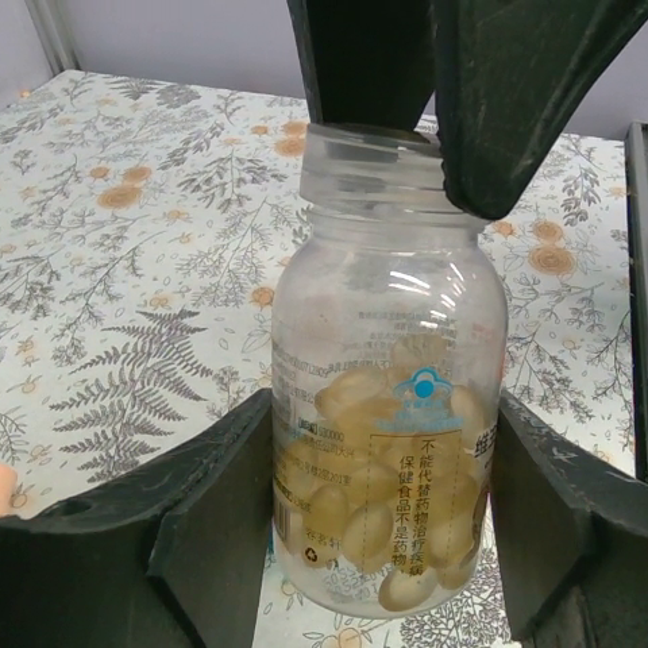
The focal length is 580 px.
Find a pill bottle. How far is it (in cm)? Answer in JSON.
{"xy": [389, 309], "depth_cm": 10.3}
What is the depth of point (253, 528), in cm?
11.3
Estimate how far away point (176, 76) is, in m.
0.76
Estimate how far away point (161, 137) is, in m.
0.63
